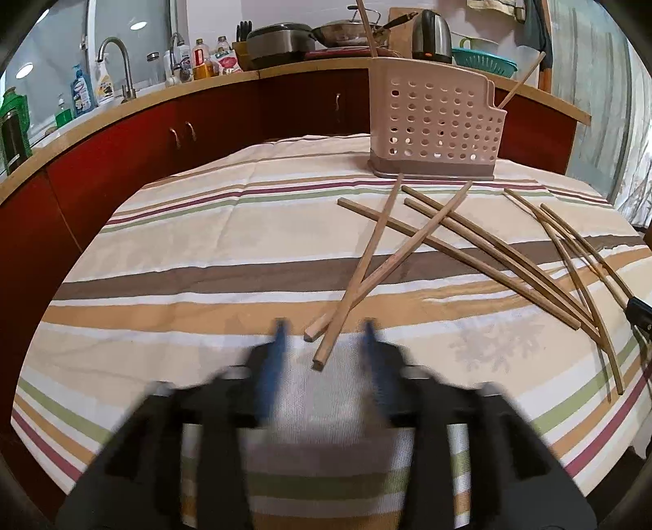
Input: What is the depth value of the spot at pixel <319, 458>, in cm? A rough figure will do.
Output: 9cm
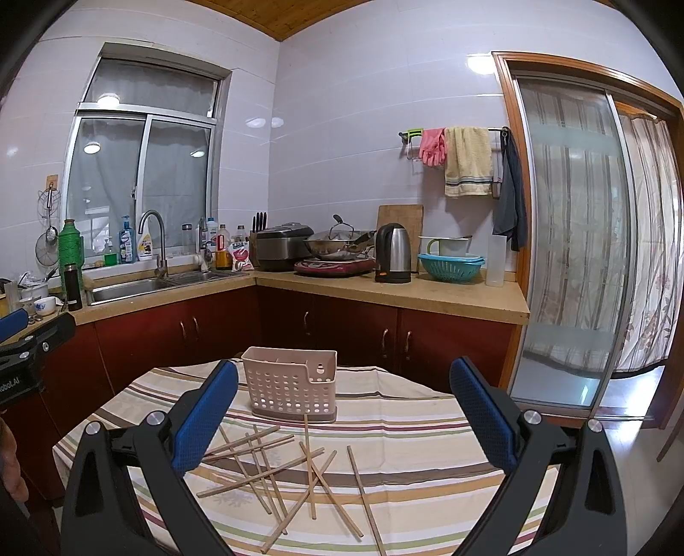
Input: What is the depth value of the spot at pixel <233, 221>, in cm? A rough figure will do.
Output: 168cm
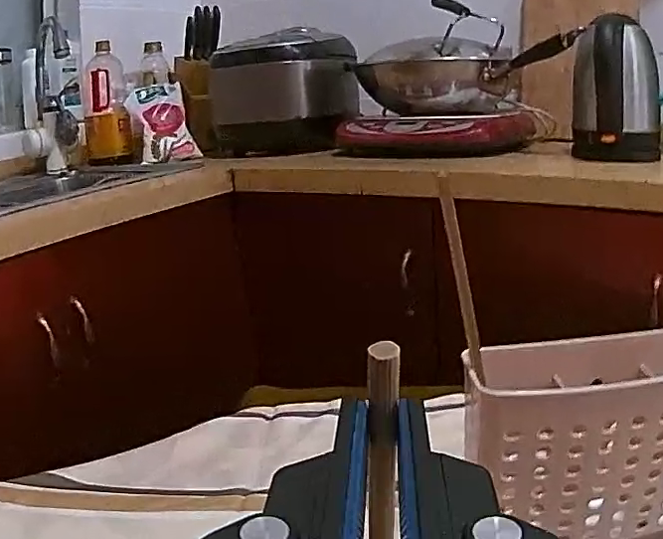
Input: What is the depth value of the spot at pixel <276, 339>, in cm? A rough figure will do.
Output: 109cm
